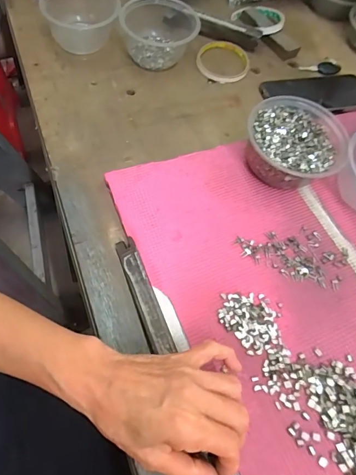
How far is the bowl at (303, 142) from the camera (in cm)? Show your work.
Edges: (246, 143), (348, 142)
Actual size ≈ 12.5 cm
Size in pixels = √((348 − 246)² + (143 − 142)²) = 102 px
Focal length ≈ 370 px
Distance = focal length × actual size ÷ size in pixels = 370 × 12.5 ÷ 102 = 45.3 cm
